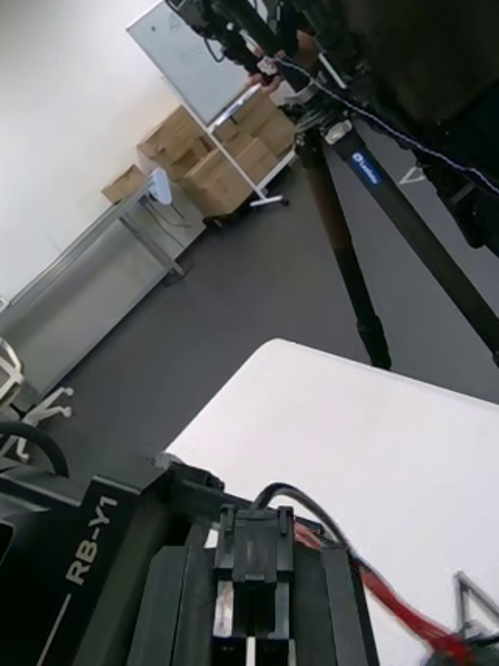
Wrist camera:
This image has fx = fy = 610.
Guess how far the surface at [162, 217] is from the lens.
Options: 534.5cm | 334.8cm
534.5cm
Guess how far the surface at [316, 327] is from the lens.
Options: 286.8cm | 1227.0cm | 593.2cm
286.8cm
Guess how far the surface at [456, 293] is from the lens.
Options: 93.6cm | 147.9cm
93.6cm
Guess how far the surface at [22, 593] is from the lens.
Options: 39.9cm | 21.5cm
21.5cm
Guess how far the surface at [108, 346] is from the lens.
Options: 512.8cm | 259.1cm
512.8cm
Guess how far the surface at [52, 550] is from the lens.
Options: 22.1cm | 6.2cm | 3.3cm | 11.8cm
22.1cm
